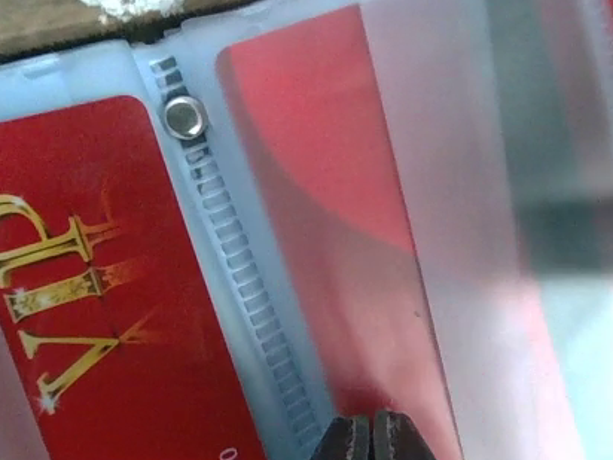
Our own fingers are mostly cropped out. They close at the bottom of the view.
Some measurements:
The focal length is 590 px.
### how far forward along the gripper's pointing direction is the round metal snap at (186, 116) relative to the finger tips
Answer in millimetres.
13

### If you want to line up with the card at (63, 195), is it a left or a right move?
left

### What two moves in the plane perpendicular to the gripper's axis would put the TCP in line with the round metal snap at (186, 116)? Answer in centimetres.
3 left, 5 up

